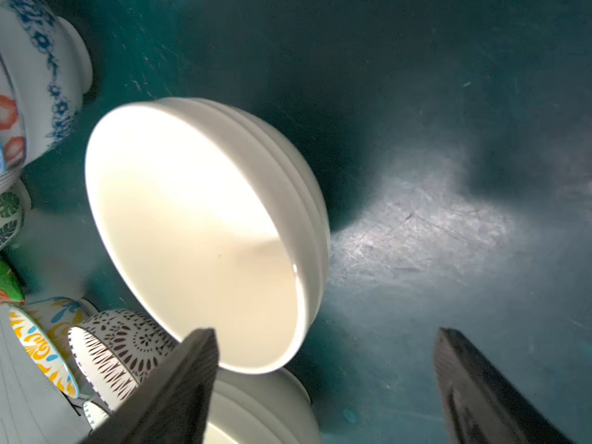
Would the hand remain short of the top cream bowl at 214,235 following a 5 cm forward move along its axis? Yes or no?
Yes

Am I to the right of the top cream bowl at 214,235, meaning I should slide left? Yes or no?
Yes

